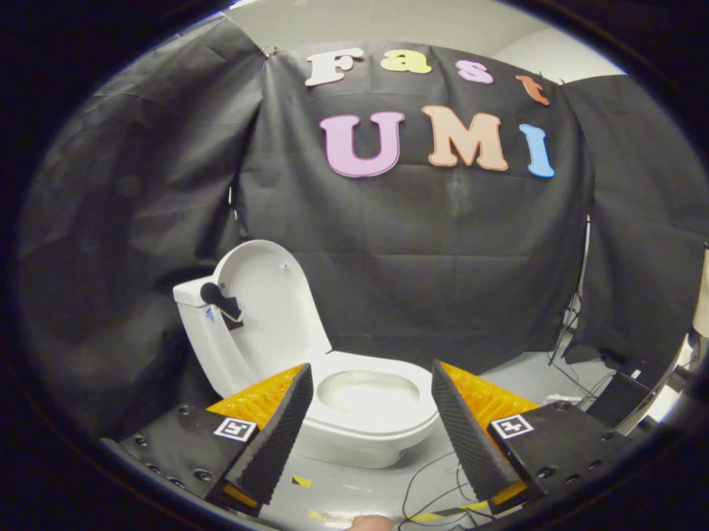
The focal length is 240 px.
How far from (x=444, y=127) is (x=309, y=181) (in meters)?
0.534

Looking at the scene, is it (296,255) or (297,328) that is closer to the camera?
(297,328)

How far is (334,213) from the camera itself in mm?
833

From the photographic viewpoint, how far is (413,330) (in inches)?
34.74

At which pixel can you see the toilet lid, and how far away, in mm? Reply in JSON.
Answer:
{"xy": [272, 310], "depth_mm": 612}

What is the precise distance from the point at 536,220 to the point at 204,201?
1203 mm

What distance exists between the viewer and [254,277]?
1.845 ft

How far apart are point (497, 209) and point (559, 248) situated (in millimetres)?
388

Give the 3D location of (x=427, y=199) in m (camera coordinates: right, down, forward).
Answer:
(0.248, -0.264, 0.778)

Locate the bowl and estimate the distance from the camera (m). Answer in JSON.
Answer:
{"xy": [368, 406], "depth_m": 0.558}

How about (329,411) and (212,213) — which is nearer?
(329,411)

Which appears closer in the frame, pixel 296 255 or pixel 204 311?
pixel 204 311

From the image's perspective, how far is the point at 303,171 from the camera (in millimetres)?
816

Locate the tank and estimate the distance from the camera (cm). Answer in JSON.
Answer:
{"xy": [198, 324], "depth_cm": 43.3}

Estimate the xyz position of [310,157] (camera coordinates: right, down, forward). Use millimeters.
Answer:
(-169, -455, 800)

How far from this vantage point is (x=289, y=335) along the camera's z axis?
63.6cm

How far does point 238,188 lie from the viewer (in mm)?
813

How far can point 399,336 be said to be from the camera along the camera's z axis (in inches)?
35.13

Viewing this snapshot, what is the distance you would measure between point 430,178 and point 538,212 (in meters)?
0.476

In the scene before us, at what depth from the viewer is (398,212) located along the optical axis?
0.800 m
